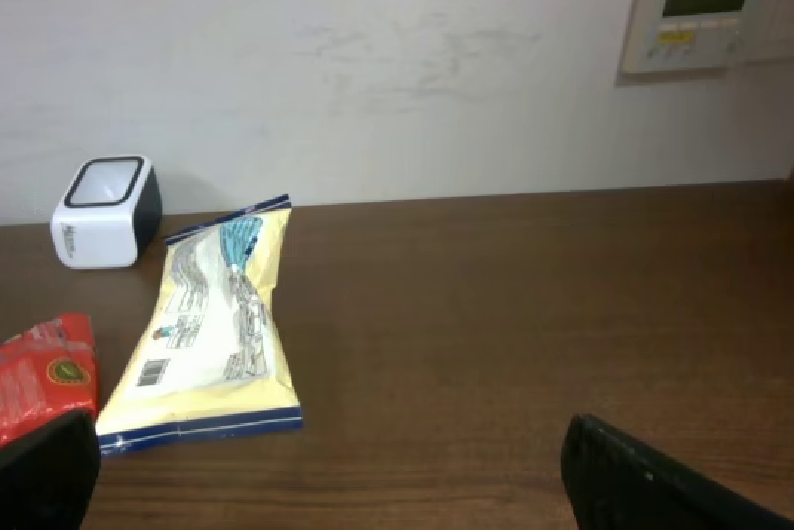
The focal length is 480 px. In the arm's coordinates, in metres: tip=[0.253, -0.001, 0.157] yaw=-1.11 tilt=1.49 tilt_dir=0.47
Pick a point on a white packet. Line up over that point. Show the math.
White packet: pixel (205, 386)
Where the gripper would land: below the image
Gap right in the image ~ -0.092 m
Gap up in the image ~ 0.166 m
Image right, in the arm's axes = (cos(yaw), sin(yaw)) = (cos(-1.11), sin(-1.11)) = (0.445, -0.896)
Image up, in the arm's axes = (-sin(yaw), cos(yaw)) = (0.896, 0.445)
Move = gap right * image right + gap up * image up = -0.092 * (0.445, -0.896) + 0.166 * (0.896, 0.445) = (0.108, 0.156) m
Goal = tip + move = (0.253, -0.001) + (0.108, 0.156) = (0.361, 0.155) m
Length of the move = sqrt(0.108**2 + 0.156**2) = 0.190 m
Already lined up (within 0.02 m)? 0.190 >= 0.02, so no
